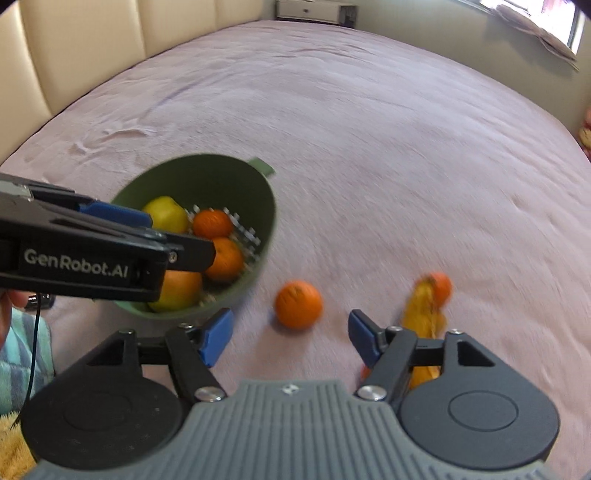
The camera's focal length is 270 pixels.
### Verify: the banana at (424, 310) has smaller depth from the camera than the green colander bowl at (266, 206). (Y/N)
Y

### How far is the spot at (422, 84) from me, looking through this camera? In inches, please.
26.5

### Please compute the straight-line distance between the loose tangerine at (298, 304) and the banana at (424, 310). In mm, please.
119

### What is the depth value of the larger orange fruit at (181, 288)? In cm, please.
24.2

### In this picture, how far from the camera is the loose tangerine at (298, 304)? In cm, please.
24.9

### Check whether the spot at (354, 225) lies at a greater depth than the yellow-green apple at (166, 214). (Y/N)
Y

